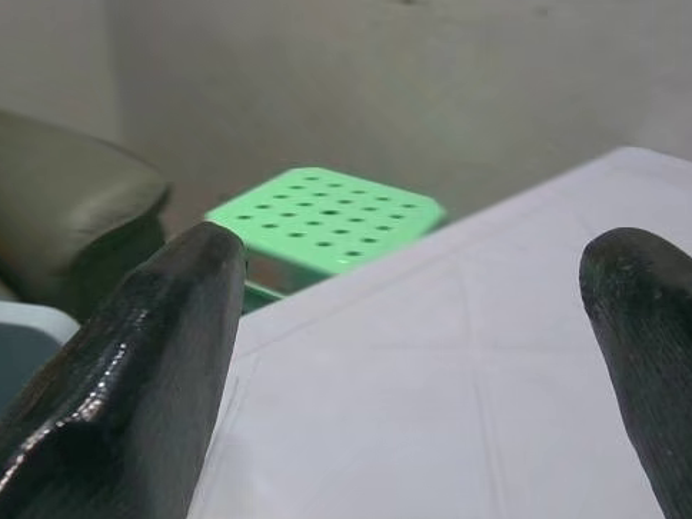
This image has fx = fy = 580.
What's the spatial distance between the spot at pixel (586,22) and the spot at pixel (506,442)?
A. 12.5 inches B. 18.3 inches C. 26.8 inches D. 8.6 inches
C. 26.8 inches

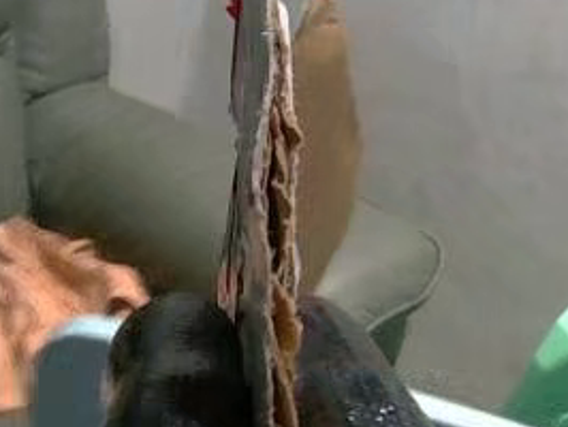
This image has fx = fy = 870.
What's the spatial distance between the spot at pixel (35,421) and the spot at pixel (52,259)?
A. 16.4 inches B. 10.5 inches
A. 16.4 inches

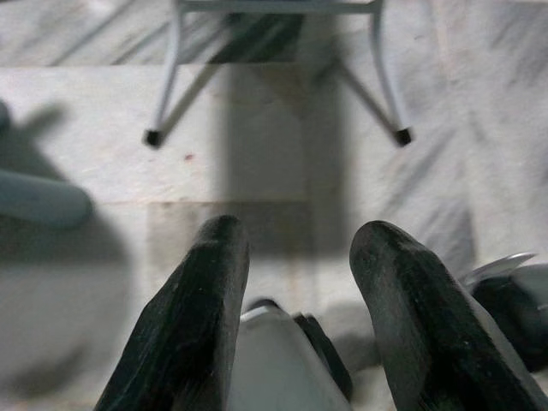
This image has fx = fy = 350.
What's the spatial distance between the spot at pixel (509,295) and the spot at pixel (75,190)?
A. 41.6 inches B. 26.2 inches
B. 26.2 inches

